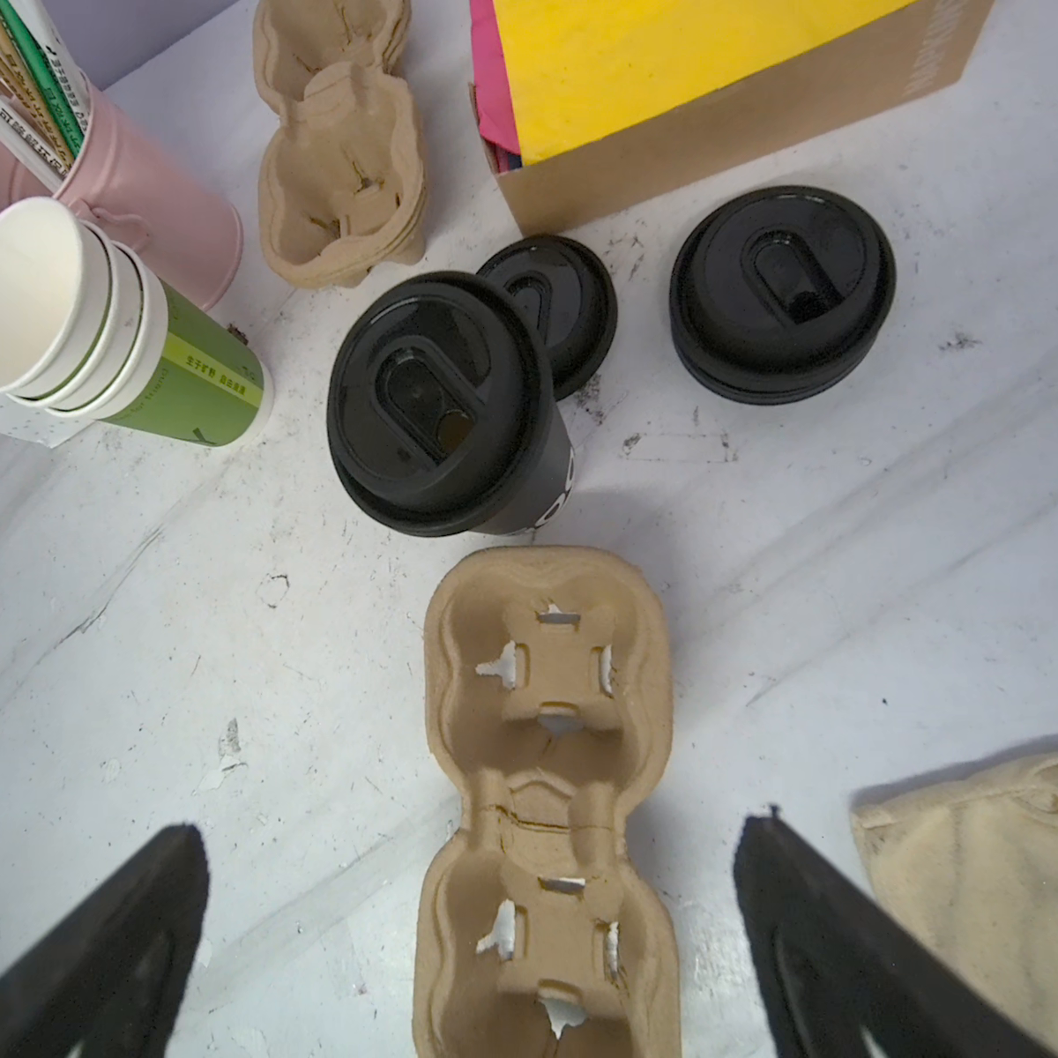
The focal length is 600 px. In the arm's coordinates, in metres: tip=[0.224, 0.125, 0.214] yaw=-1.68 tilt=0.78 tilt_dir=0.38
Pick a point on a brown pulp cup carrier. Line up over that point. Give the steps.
Brown pulp cup carrier: pixel (342, 182)
Going straight down, the gripper lands at: (628, 727)
Gap right in the picture ≈ -0.157 m
Gap up in the picture ≈ 0.294 m
Picture right, in the arm's axes = (cos(yaw), sin(yaw)) = (cos(-1.68), sin(-1.68)) = (-0.109, -0.994)
Picture up, in the arm's axes = (-sin(yaw), cos(yaw)) = (0.994, -0.109)
Move = gap right * picture right + gap up * picture up = -0.157 * (-0.109, -0.994) + 0.294 * (0.994, -0.109) = (0.309, 0.124) m
New position = tip + move = (0.224, 0.125) + (0.309, 0.124) = (0.533, 0.249) m
Distance to move = sqrt(0.309^2 + 0.124^2) = 0.333 m
Lined up before the move (within 0.02 m)? 0.333 >= 0.02, so no
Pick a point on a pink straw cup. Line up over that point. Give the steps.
Pink straw cup: pixel (130, 192)
Going straight down, the gripper lands at: (628, 727)
Gap right in the picture ≈ -0.256 m
Gap up in the picture ≈ 0.272 m
Picture right, in the arm's axes = (cos(yaw), sin(yaw)) = (cos(-1.68), sin(-1.68)) = (-0.109, -0.994)
Picture up, in the arm's axes = (-sin(yaw), cos(yaw)) = (0.994, -0.109)
Move = gap right * picture right + gap up * picture up = -0.256 * (-0.109, -0.994) + 0.272 * (0.994, -0.109) = (0.298, 0.225) m
New position = tip + move = (0.224, 0.125) + (0.298, 0.225) = (0.522, 0.350) m
Distance to move = sqrt(0.298^2 + 0.225^2) = 0.373 m
Lined up before the move (within 0.02 m)? 0.373 >= 0.02, so no
